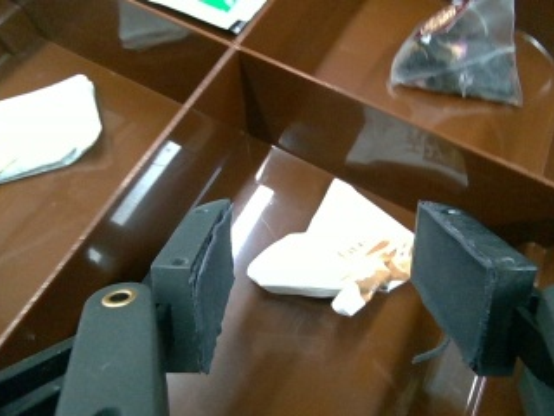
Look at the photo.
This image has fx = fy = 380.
The point at (229, 123) is how far from the camera? 5.7 inches.
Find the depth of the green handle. I can't tell, because I don't see any green handle.
distance camera the point at (272, 274) 5.1 inches.
Tell me the distance from the viewpoint to the pyramid tea bag. 6.2 inches.
Where in the image do you see the crumpled white sachet, and how far from the camera (in inches)? (336, 252), 5.2 inches
